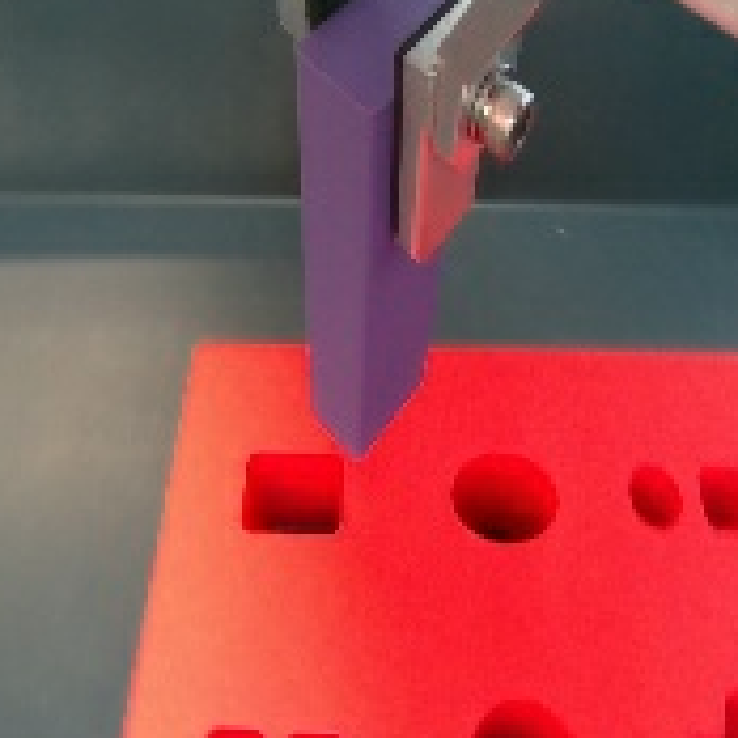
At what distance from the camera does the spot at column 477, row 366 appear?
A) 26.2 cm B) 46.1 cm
A) 26.2 cm

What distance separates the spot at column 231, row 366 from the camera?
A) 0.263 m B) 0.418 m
A) 0.263 m

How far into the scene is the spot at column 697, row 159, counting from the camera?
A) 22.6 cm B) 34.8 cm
B) 34.8 cm

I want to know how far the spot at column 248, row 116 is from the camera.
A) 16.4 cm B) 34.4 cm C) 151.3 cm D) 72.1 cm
B) 34.4 cm

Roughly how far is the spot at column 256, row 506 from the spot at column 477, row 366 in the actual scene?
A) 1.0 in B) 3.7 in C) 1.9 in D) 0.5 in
B) 3.7 in

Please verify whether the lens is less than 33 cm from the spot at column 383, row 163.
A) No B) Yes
B) Yes

